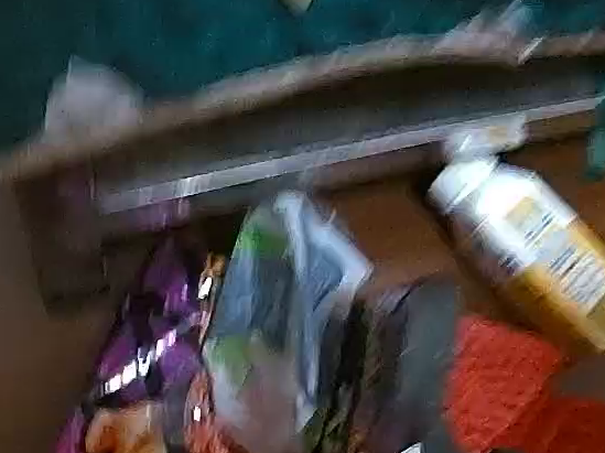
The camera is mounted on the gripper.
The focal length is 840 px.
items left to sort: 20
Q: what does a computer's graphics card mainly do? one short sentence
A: it renders the images that get shown on the screen.
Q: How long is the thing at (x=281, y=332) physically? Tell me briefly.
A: End to end, the thing at (x=281, y=332) spans about 0.106 m.
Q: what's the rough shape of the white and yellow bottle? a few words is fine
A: roughly cylindrical with a narrower top
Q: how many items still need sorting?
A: there are 20 items left to sort.
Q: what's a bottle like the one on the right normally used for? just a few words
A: storing things like pills or liquid
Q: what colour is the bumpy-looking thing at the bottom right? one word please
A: red
